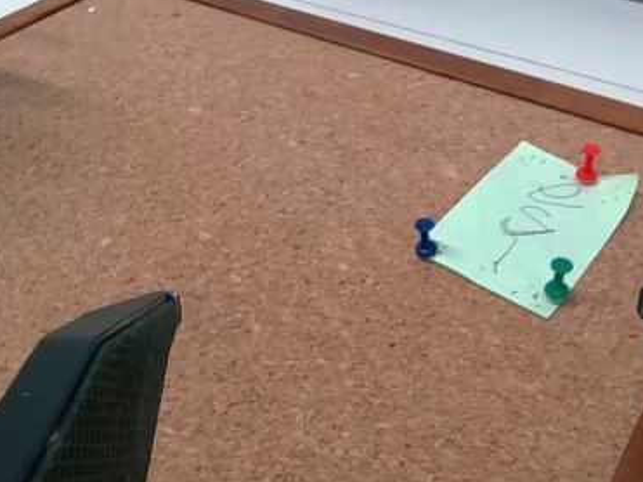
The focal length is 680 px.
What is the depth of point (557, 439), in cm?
18.4
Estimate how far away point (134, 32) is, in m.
0.364
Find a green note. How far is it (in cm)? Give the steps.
Location: (534, 229)
Endpoints: (475, 185), (598, 252)
Apparent size = √((598 - 475)² + (252 - 185)²) = 140 px
Physical size ≈ 5.1 cm
Depth = focal length · physical size / apparent size = 680 · 5.1 / 140 = 24.8 cm
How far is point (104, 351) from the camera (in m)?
0.076
